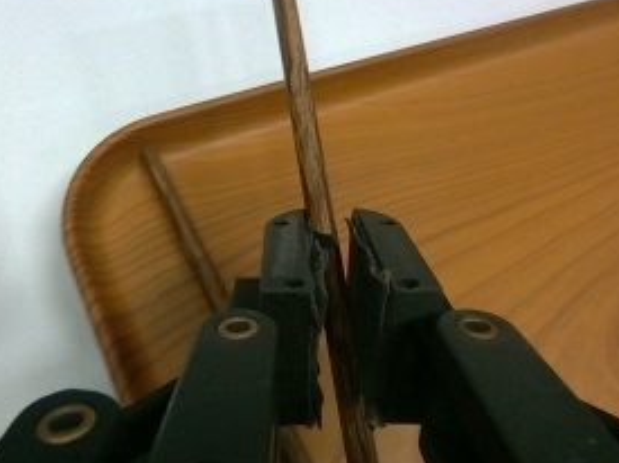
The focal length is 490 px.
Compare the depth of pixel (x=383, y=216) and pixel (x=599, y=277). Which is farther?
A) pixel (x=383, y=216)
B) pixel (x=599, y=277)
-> B) pixel (x=599, y=277)
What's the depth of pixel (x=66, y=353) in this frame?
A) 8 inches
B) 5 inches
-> B) 5 inches
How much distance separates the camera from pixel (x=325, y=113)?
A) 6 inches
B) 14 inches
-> A) 6 inches
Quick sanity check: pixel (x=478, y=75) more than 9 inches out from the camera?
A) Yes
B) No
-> B) No
